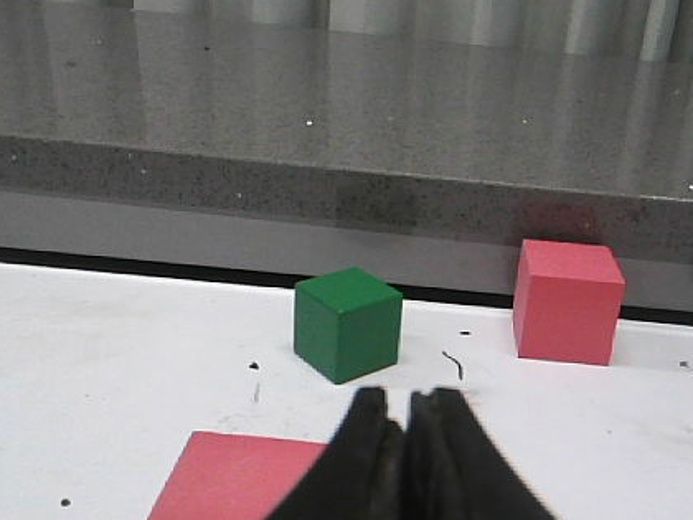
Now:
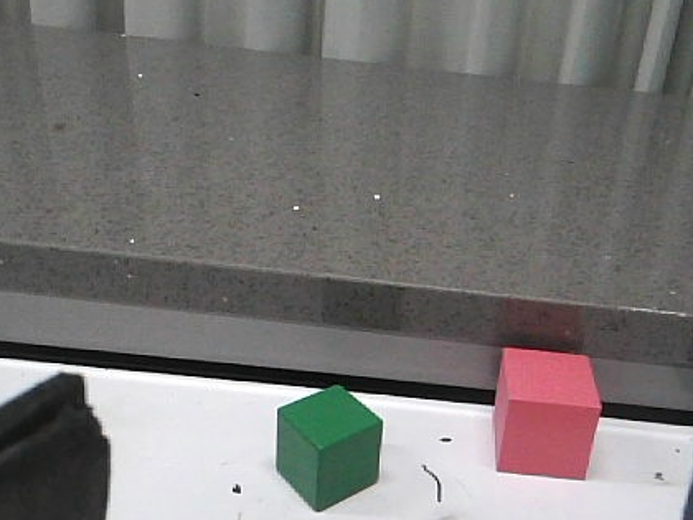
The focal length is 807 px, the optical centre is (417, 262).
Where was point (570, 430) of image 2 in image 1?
[593, 311]
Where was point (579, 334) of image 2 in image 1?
[600, 226]
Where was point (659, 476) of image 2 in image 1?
[684, 364]
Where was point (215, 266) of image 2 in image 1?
[229, 159]
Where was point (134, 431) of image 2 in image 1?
[146, 320]
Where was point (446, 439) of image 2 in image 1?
[465, 333]
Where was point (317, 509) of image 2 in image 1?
[337, 382]
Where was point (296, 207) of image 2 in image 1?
[309, 122]
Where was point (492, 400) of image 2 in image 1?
[510, 302]
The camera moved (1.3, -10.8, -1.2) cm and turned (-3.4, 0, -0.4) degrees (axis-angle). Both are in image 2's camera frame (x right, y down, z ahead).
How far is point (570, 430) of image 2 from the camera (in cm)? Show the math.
Same point in image 1: (593, 311)
Lens distortion: small
With the camera's turn undone = (593, 311) rotated by (3.4, 0, 0.4) degrees = (592, 264)
Shift in y = 264 − 430 = -166 px
Pixels from centre = 264 − 262 = 2 px
Depth = (focal length × move down − pixels from centre × move ahead) / shift = (807 × (-10.8) − 2 × (-1.2)) / (-166) = (-8715.6 − (-2.4)) / (-166) = -8713.2 / (-166) = 52.5 cm
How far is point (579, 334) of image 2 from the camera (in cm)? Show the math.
Same point in image 1: (600, 226)
Lens distortion: small
With the camera's turn undone = (600, 226) rotated by (3.4, 0, 0.4) degrees = (601, 179)
Shift in y = 179 − 334 = -155 px
Pixels from centre = 179 − 262 = -83 px
Depth = (focal length × move down − pixels from centre × move ahead) / shift = (807 × (-10.8) − (-83) × (-1.2)) / (-155) = (-8715.6 − 99.6) / (-155) = -8815.2 / (-155) = 56.9 cm
